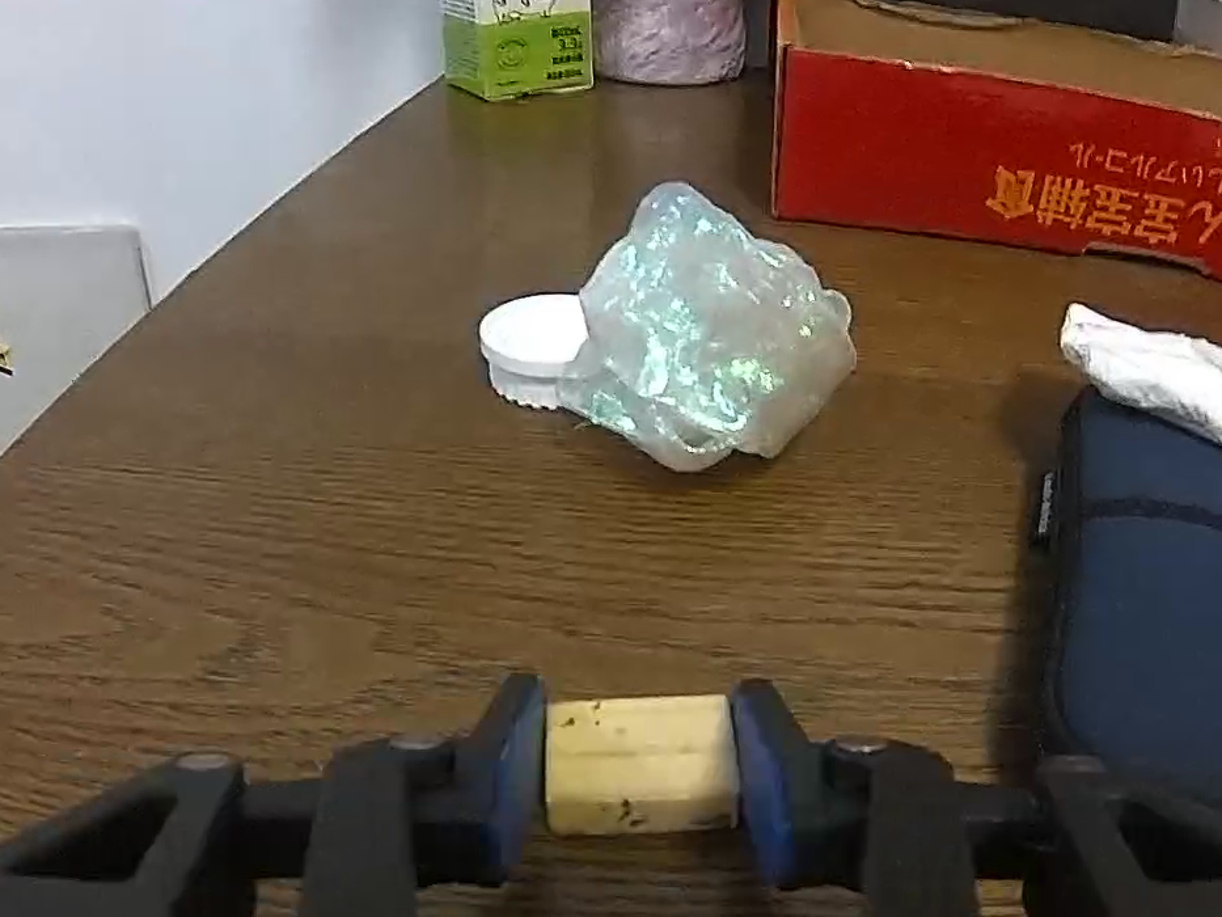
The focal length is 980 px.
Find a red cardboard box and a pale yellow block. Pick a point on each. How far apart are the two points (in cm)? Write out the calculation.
Red cardboard box: pixel (1065, 139), depth ~ 33.8 cm
Pale yellow block: pixel (629, 765), depth ~ 13.6 cm
Gap in the image plane ~ 23.4 cm
Depth gap = 33.8 - 13.6 = 20.2 cm
Straight-line distance = sqrt(gap in the image plane**2 + depth gap**2) = sqrt(23.4**2 + 20.2**2) = 30.9 cm
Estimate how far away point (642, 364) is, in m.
0.208
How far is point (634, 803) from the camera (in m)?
0.134
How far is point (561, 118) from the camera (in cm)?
50.6
